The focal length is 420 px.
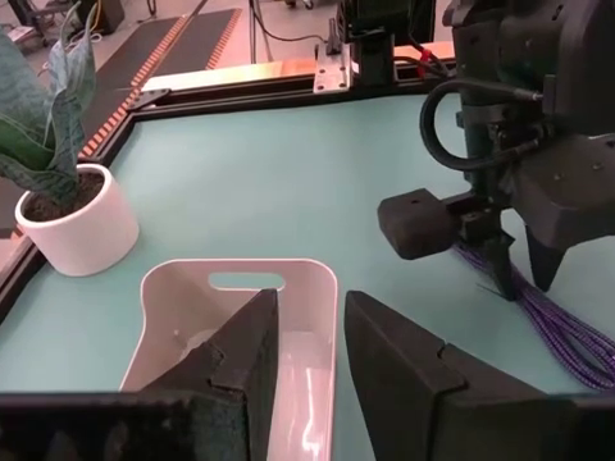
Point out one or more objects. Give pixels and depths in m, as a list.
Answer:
- tray [304,313]: 0.331 m

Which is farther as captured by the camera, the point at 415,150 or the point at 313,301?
the point at 415,150

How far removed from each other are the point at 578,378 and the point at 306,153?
383 mm

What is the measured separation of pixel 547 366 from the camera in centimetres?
31.1

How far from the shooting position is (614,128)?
7.28 inches

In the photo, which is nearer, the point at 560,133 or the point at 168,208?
the point at 560,133

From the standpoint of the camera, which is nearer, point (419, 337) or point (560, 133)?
point (419, 337)

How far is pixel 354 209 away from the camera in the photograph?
466 millimetres

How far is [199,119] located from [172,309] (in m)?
0.434

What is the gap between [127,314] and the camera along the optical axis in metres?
0.390

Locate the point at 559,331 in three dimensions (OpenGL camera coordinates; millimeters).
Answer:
(188, -76, -323)

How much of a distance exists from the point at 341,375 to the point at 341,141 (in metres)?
0.345

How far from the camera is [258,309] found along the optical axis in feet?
0.296

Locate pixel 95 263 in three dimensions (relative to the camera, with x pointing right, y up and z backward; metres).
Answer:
(-0.227, -0.035, -0.425)

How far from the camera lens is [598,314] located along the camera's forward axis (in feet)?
1.111

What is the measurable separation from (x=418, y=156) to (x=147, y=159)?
1.268ft

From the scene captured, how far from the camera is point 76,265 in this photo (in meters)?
0.419

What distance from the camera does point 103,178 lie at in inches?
17.79
